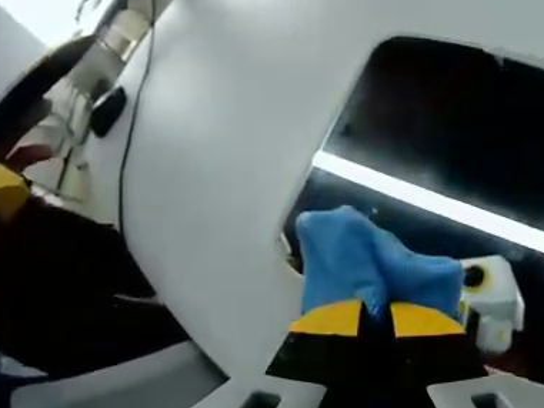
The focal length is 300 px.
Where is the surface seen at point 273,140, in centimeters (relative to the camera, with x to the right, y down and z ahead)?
(0.0, -4.3, 20.5)

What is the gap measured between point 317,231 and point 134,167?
280mm

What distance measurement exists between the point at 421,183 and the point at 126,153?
357 millimetres

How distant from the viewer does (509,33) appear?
11.8cm

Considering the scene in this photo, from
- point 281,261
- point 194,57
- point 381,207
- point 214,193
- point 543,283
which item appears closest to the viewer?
point 543,283

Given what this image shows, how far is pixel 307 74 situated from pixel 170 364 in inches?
9.20

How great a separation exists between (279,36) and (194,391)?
29.3 centimetres

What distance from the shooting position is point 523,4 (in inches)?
4.45

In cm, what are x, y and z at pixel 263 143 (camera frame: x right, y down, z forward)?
(-0.7, -4.2, 21.0)

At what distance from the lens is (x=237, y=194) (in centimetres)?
21.2

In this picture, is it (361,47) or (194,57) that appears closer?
(361,47)

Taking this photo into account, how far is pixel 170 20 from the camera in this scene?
1.495 feet

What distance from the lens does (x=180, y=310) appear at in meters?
0.225

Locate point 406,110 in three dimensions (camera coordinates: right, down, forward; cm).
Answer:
(7.2, -5.1, 14.7)

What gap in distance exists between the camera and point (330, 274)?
122mm

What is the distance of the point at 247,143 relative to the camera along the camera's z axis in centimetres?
22.0

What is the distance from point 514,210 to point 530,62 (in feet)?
0.295

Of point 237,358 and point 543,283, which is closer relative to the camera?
point 543,283

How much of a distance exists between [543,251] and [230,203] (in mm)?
191

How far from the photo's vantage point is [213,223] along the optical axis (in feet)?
0.724

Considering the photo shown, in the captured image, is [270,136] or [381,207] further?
[270,136]

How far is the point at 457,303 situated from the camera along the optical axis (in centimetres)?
10.4

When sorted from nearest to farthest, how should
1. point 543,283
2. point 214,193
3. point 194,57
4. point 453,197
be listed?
point 543,283 → point 453,197 → point 214,193 → point 194,57
